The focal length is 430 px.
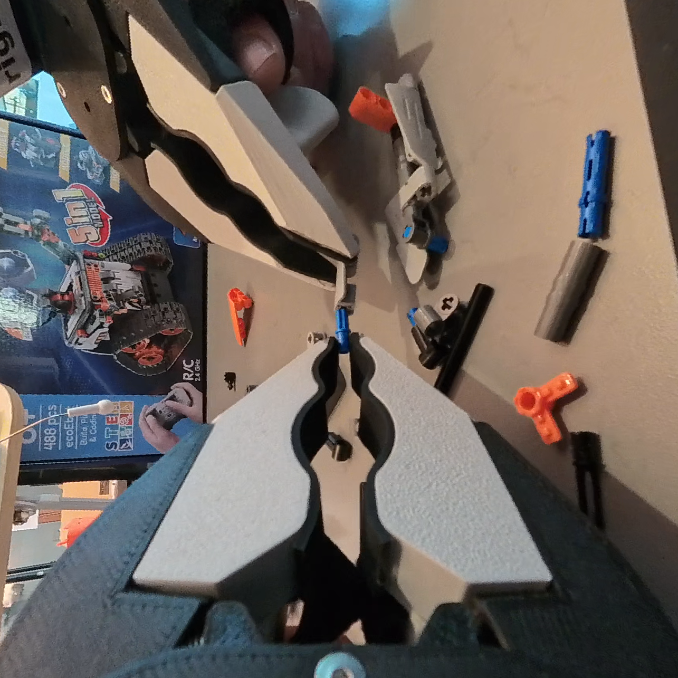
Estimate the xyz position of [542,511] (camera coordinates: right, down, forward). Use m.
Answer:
(0.036, 0.030, 0.071)

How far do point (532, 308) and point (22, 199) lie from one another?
45.8 centimetres

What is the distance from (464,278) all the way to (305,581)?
104 millimetres

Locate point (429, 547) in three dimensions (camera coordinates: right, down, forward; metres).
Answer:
(0.015, 0.034, 0.064)

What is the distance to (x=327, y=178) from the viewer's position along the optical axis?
0.24 m

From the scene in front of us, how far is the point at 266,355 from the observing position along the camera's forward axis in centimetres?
29.9

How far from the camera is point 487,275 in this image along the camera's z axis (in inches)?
5.24

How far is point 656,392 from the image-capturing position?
0.09m

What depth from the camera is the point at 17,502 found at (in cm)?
27.8

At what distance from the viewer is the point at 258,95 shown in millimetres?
147

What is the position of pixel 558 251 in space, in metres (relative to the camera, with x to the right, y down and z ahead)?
(0.058, -0.022, 0.113)

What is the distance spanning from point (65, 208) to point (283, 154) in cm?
36.8

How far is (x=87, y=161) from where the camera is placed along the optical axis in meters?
0.44

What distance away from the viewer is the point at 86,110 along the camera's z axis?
19.3 centimetres

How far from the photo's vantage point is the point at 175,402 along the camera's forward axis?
0.43 metres

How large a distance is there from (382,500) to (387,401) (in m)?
0.03
